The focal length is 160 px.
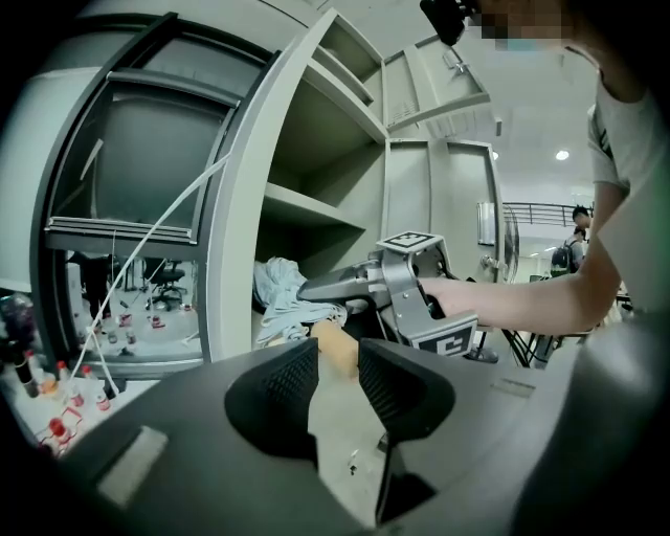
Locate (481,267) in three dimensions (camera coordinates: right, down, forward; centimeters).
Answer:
(28.4, 0.4, 24.6)

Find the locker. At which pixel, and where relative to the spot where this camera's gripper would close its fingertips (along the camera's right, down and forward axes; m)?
(236, 230), offset (-0.099, -0.085, 0.018)

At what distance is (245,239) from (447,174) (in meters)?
0.384

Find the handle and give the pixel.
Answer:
(333, 338)

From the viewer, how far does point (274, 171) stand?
514mm

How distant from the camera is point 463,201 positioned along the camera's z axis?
264mm

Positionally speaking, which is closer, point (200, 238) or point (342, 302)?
point (342, 302)

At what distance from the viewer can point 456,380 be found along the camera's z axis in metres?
0.038

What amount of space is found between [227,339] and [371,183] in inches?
16.10

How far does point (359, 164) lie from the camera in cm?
39.0

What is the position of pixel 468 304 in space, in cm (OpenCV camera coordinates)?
(12.9, 3.8, 12.6)

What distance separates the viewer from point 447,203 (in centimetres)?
26.7

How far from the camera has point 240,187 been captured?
0.125 meters

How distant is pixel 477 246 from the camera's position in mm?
253

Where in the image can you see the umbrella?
(280,293)

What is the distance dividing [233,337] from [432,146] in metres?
0.487

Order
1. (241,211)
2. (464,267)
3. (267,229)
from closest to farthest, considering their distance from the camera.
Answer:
1. (241,211)
2. (464,267)
3. (267,229)

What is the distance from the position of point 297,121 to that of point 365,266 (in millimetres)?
380

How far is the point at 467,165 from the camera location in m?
0.256

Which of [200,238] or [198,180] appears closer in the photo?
[198,180]
